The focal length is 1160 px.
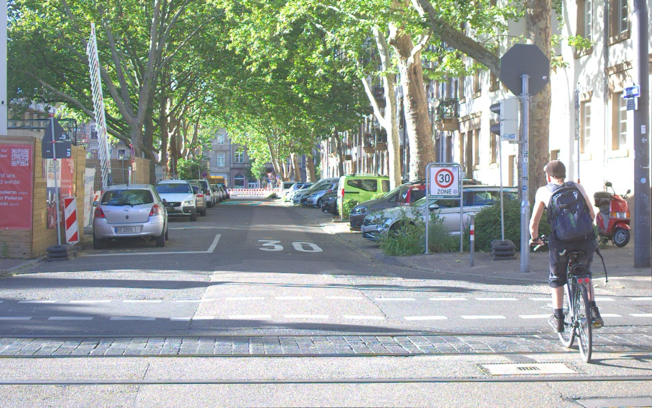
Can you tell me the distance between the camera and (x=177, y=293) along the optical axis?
16.6 m

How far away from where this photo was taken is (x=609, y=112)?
111 feet

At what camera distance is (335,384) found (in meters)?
9.24

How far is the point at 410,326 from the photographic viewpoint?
1330 cm

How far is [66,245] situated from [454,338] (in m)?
13.5

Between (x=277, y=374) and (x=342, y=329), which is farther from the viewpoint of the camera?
(x=342, y=329)

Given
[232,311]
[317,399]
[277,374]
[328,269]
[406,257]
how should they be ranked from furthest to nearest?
[406,257] > [328,269] > [232,311] > [277,374] > [317,399]

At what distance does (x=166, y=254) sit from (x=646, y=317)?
12.9 m

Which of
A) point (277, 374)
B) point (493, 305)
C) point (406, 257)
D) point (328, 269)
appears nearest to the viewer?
point (277, 374)

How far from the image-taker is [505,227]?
78.0ft

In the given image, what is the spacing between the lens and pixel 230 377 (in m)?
9.47

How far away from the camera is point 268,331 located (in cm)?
1273

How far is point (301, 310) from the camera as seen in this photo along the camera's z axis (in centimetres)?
1436

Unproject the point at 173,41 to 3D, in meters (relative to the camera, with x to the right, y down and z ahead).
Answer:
(-9.21, -9.60, 71.32)

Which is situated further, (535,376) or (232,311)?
(232,311)

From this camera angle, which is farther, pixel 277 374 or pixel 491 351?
pixel 491 351

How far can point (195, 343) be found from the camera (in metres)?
11.7

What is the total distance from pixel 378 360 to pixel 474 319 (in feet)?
11.1

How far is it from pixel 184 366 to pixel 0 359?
5.70 ft

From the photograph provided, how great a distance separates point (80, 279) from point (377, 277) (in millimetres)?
4930

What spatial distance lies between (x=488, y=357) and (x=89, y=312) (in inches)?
220

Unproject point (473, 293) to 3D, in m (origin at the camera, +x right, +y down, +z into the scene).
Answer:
(2.18, 1.35, 16.94)

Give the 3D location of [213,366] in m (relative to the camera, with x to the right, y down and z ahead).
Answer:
(-0.96, 1.43, 10.08)
